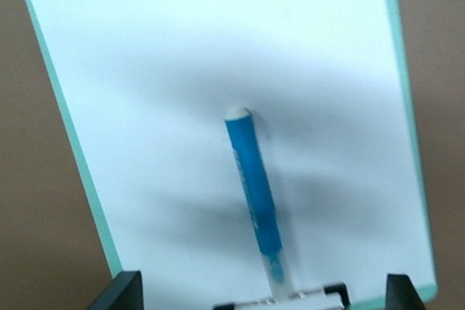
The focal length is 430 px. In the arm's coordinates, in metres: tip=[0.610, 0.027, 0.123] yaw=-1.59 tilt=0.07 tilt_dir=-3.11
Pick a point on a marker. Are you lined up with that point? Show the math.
Marker: at (255, 195)
Going straight down, the gripper lands at: (278, 185)
Offset right in the image: about -0.014 m
Offset up in the image: about -0.002 m
Image right, in the arm's axes = (cos(yaw), sin(yaw)) = (cos(-1.59), sin(-1.59)) = (-0.019, -1.000)
Image up, in the arm's axes = (-sin(yaw), cos(yaw)) = (1.000, -0.019)
Move = offset right * image right + offset up * image up = -0.014 * (-0.019, -1.000) + (-0.002) * (1.000, -0.019) = (-0.002, 0.014) m
Target = tip + move = (0.610, 0.027) + (-0.002, 0.014) = (0.608, 0.041) m
Distance to move = sqrt((-0.002)^2 + 0.014^2) = 0.014 m
Lined up (within 0.02 m)? 0.014 < 0.02, so yes
